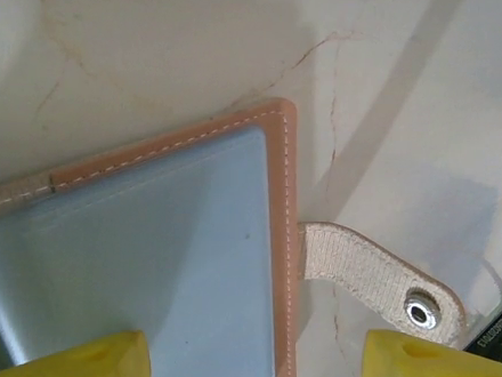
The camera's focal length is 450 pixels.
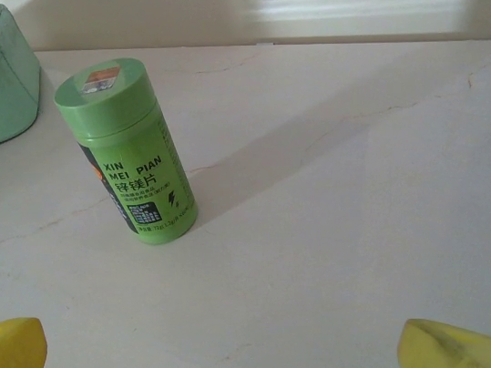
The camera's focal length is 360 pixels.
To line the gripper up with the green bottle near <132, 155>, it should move 4.7 cm to the left and 1.2 cm up.
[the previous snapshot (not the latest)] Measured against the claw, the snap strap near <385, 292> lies right.
